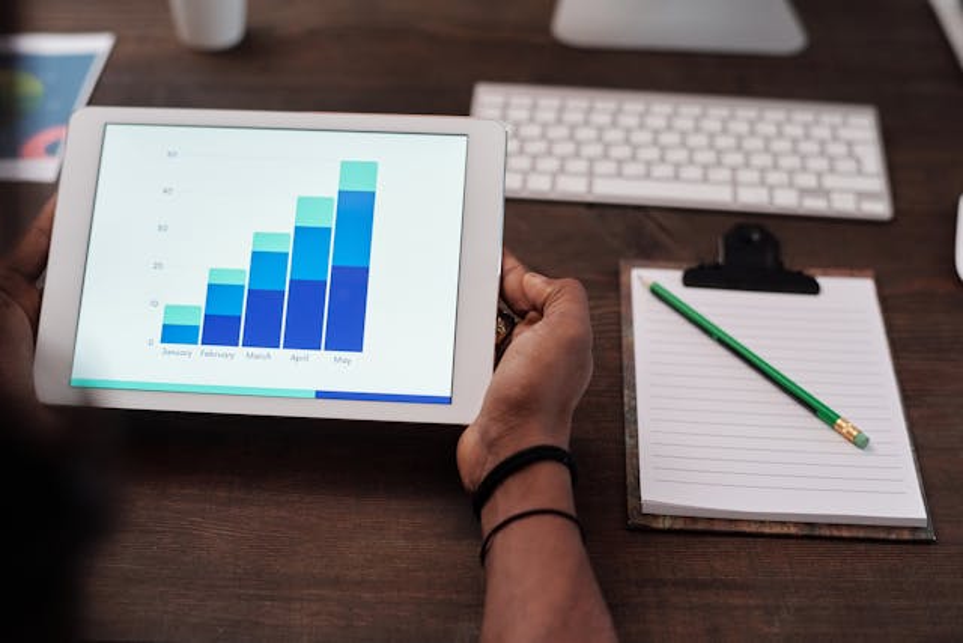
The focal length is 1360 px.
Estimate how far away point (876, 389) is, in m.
0.774
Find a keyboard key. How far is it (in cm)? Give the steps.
Location: (661, 190)
Edge pixels: (592, 185), (732, 195)
Apparent size = sqrt((732 - 592)^2 + (195 - 185)^2) = 140 px
Physical size: about 8.9 cm
Depth = focal length * physical size / apparent size = 1360 * 8.9 / 140 = 86.5 cm
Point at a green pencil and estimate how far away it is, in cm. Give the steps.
Location: (763, 366)
Edge pixels: (643, 279), (865, 444)
Apparent size = sqrt((865 - 643)^2 + (444 - 279)^2) = 277 px
Physical size: about 15.6 cm
Depth = focal length * physical size / apparent size = 1360 * 15.6 / 277 = 76.6 cm
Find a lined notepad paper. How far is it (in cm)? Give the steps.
Location: (760, 422)
Edge pixels: (634, 356), (917, 473)
Apparent size = sqrt((917 - 634)^2 + (473 - 356)^2) = 306 px
Physical size: about 17.2 cm
Depth = focal length * physical size / apparent size = 1360 * 17.2 / 306 = 76.4 cm
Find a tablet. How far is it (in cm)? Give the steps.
Location: (274, 265)
Edge pixels: (48, 270), (500, 261)
Apparent size = sqrt((500 - 48)^2 + (270 - 261)^2) = 452 px
Physical size: about 24.4 cm
Depth = focal length * physical size / apparent size = 1360 * 24.4 / 452 = 73.4 cm
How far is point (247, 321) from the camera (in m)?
0.727
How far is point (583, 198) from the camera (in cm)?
85.5
